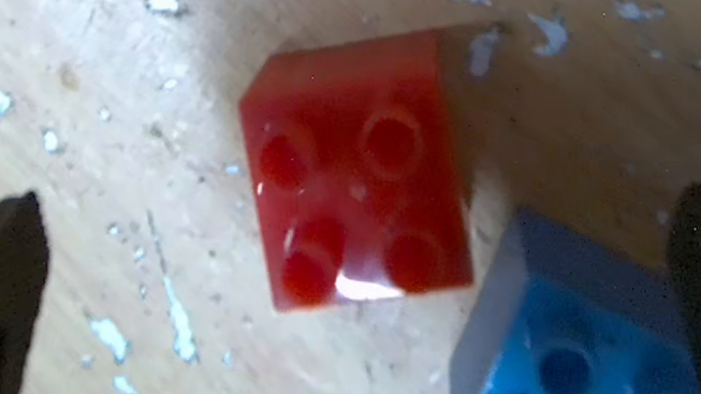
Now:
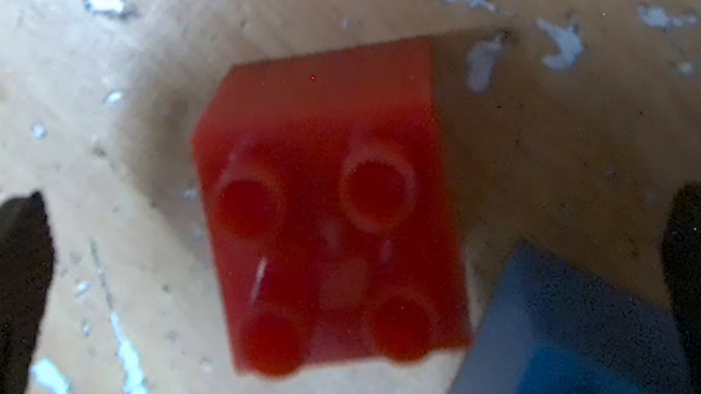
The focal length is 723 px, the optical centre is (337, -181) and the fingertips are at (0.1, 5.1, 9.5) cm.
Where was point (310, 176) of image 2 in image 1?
[336, 137]
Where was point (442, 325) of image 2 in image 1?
[447, 261]
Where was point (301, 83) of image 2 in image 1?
[328, 67]
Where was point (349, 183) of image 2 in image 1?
[369, 140]
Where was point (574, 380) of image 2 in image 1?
[563, 309]
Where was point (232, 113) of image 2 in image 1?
[270, 92]
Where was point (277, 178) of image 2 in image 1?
[309, 138]
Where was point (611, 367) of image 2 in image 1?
[595, 300]
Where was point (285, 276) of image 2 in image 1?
[315, 223]
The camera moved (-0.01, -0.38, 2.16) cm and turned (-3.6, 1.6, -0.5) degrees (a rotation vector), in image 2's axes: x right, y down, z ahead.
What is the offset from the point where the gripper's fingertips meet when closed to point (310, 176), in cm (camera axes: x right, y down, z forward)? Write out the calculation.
Same point in image 1: (336, 137)
Lens distortion: small
Corrected for the turn = (336, 137) rotated by (3.6, -1.6, 0.5) degrees = (314, 84)
Parallax in y = 84 - 176 = -92 px
Pixels from centre = 84 - (-181) = 265 px
Depth = (focal length * move down - pixels from centre * move ahead) / parallax = (723 * (-0.38) - 265 * 2.16) / (-92) = (-274.74 - 572.4) / (-92) = -847.14 / (-92) = 9.2 cm
Right of the camera: about -0.4 cm
Down from the camera: about 4.2 cm
From the fingertips = (right, down, depth) - fingertips = (-0.4, 4.2, 9.2) - (0.1, 5.1, 9.5) = (-0.5, -0.9, -0.3) cm
Is that point where the fingertips would close? yes
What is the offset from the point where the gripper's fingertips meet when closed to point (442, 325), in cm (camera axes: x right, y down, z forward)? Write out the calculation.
Same point in image 1: (447, 261)
Lens distortion: small
Corrected for the turn = (447, 261) rotated by (3.6, -1.6, 0.5) degrees = (419, 200)
Parallax in y = 200 - 325 = -125 px
Pixels from centre = 200 - (-181) = 381 px
Depth = (focal length * move down - pixels from centre * move ahead) / parallax = (723 * (-0.38) - 381 * 2.16) / (-125) = (-274.74 - 822.96) / (-125) = -1097.7 / (-125) = 8.8 cm
Right of the camera: about 1.3 cm
Down from the camera: about 5.8 cm
From the fingertips = (right, down, depth) - fingertips = (1.3, 5.8, 8.8) - (0.1, 5.1, 9.5) = (1.2, 0.7, -0.7) cm
Is that point where the fingertips would close? yes
